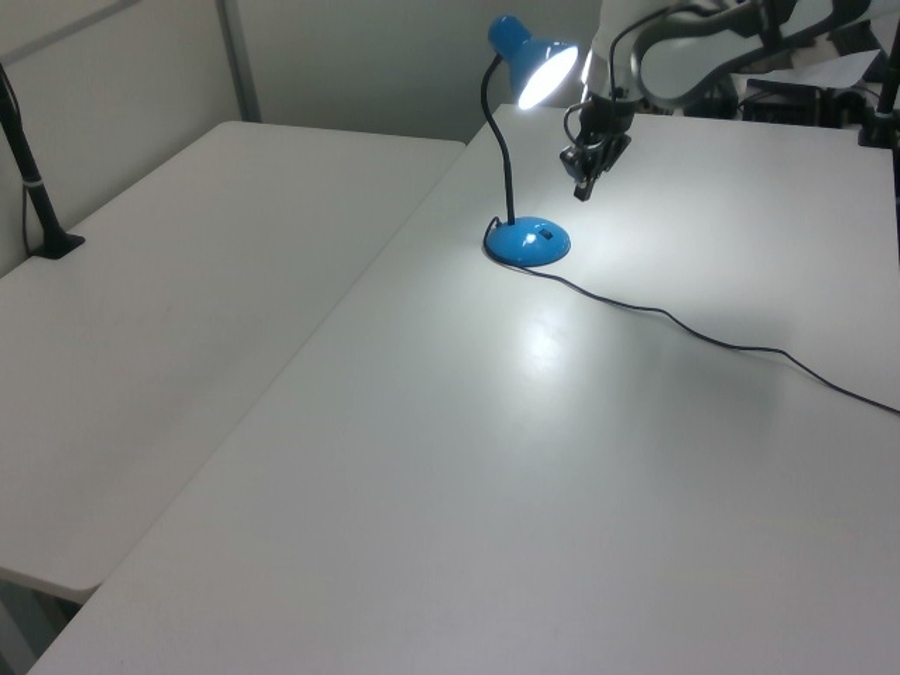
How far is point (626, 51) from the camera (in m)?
1.074
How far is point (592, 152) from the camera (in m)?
1.201
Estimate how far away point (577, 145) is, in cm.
118.7
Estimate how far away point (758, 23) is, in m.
0.910
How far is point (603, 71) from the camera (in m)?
1.099
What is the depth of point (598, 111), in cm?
114.3
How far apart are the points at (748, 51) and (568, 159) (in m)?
0.309
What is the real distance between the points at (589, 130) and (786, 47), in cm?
30.5
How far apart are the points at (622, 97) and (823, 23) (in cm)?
28.0
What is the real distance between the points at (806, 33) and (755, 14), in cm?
5.5
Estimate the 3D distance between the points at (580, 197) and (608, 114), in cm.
15.5
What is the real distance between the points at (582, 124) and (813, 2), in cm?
35.3
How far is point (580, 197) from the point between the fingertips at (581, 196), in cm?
1.7
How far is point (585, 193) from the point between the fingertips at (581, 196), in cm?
2.0
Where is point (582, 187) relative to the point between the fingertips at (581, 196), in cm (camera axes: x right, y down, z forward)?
-0.2, -0.8, -2.8
